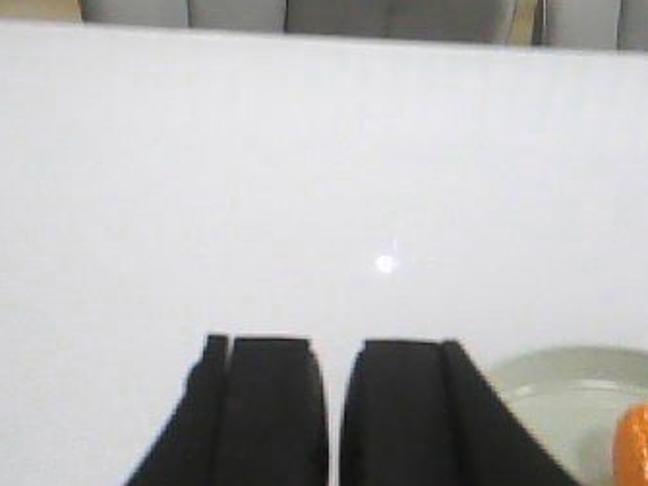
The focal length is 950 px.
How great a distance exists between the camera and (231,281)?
22.22 inches

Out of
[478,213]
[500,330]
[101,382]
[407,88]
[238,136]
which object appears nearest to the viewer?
[101,382]

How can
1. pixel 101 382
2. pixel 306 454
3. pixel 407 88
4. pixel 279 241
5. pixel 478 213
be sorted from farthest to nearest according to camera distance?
1. pixel 407 88
2. pixel 478 213
3. pixel 279 241
4. pixel 101 382
5. pixel 306 454

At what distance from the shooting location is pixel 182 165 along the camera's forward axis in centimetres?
67.0

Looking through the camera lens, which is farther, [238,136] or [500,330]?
[238,136]

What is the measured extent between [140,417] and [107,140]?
0.920 feet

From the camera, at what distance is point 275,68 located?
816mm

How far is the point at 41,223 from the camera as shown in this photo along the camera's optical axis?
600mm

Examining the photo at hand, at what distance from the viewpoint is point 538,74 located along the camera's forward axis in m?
0.84

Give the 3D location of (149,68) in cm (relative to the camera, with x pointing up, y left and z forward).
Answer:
(14.8, 14.7, 79.8)

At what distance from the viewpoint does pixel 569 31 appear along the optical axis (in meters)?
1.09

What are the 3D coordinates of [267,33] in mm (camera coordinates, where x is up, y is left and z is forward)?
(255, 68, 1143)

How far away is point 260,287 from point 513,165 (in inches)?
9.51

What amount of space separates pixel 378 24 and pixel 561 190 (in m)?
0.52

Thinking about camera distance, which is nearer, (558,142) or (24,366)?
(24,366)

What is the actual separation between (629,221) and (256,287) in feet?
0.87

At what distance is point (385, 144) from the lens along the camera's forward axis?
71.4cm

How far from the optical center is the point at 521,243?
61.5 cm

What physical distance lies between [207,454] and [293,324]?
445mm

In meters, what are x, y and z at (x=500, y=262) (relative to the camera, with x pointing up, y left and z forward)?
(-0.012, -0.111, 0.598)

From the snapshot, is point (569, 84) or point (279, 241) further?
point (569, 84)

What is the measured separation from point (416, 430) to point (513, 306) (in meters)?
0.47

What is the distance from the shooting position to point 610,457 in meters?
0.46
